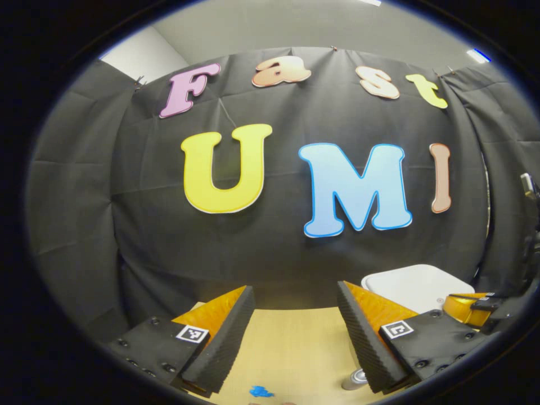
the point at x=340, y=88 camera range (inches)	22
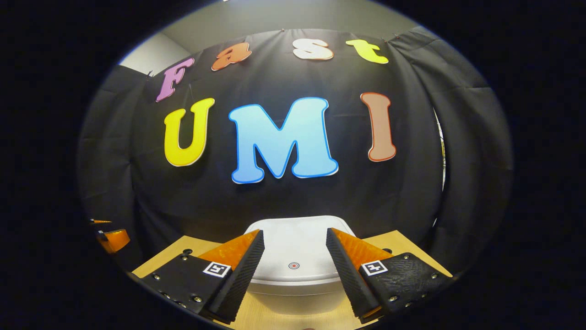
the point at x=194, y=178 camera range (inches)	19
